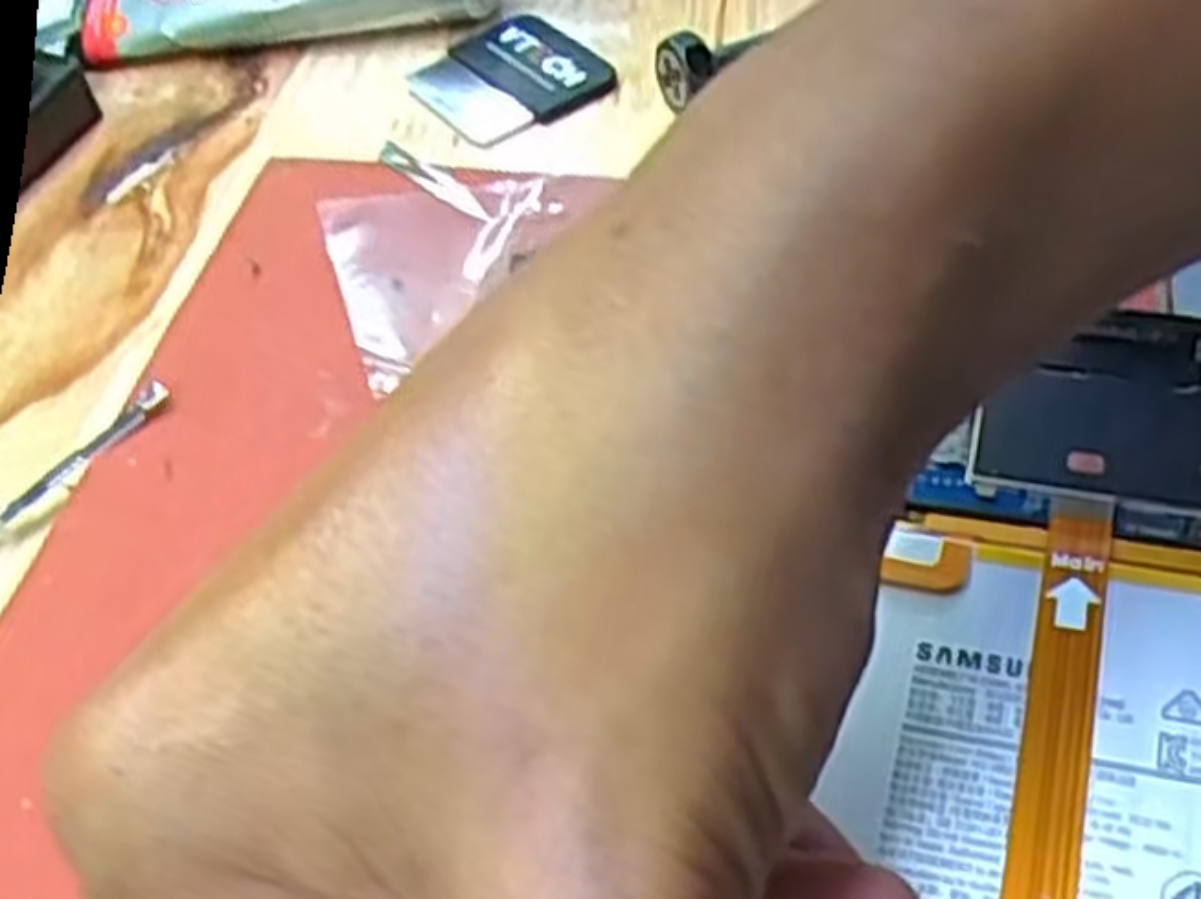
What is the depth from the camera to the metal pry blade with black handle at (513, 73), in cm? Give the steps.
Edge pixels: (409, 85), (616, 78)
Physical size parallel to the image plane ≈ 5.1 cm
Apparent size = √((616 - 409)² + (85 - 78)²) = 207 px
Focal length ≈ 1370 px
Depth = focal length · physical size / apparent size = 1370 · 5.1 / 207 = 33.8 cm
